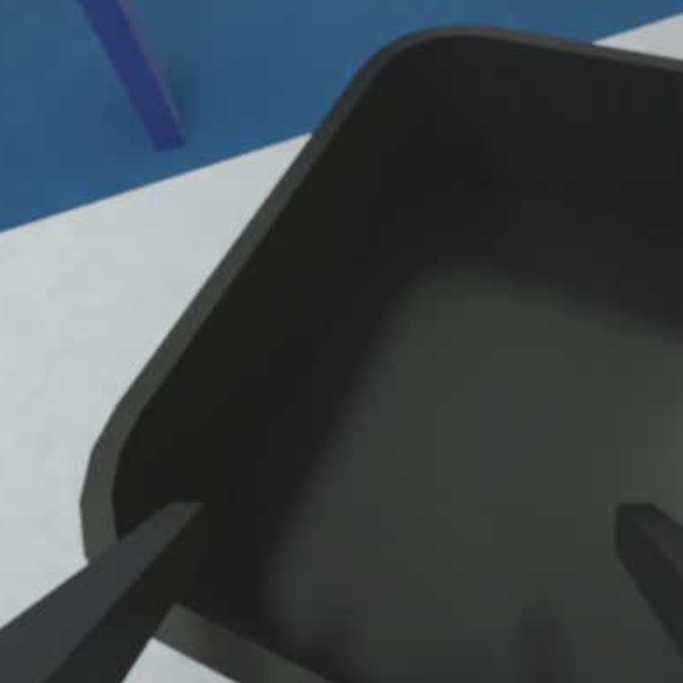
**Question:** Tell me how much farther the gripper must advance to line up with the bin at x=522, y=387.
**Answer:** 10.8 cm.

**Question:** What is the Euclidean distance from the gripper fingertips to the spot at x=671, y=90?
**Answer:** 18.2 cm.

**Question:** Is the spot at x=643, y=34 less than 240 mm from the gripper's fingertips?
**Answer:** No.

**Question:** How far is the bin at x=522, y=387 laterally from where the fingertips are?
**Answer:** Right 4.3 cm.

